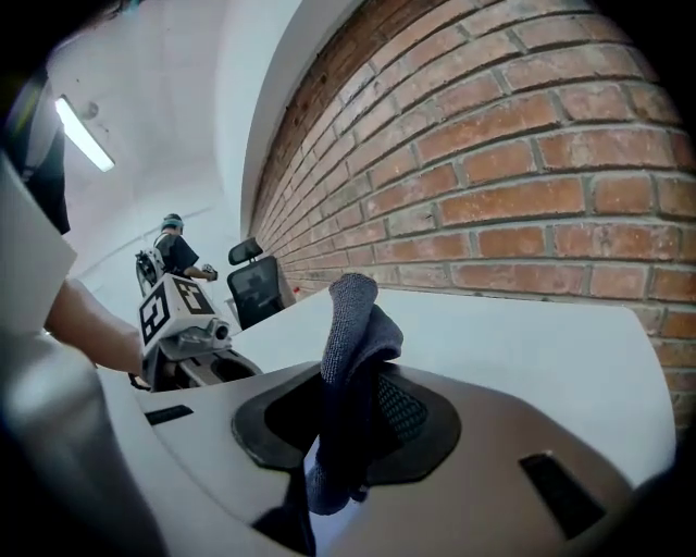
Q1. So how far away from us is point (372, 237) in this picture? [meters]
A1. Roughly 0.415 m.

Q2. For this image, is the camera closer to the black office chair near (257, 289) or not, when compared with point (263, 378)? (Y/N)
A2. N

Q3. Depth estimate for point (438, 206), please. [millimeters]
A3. 257 mm from the camera.

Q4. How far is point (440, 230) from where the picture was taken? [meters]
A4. Roughly 0.272 m from the viewpoint.

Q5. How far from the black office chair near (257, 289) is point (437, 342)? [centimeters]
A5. About 128.9 cm, straight-line.

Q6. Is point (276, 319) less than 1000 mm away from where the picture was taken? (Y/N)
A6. Y

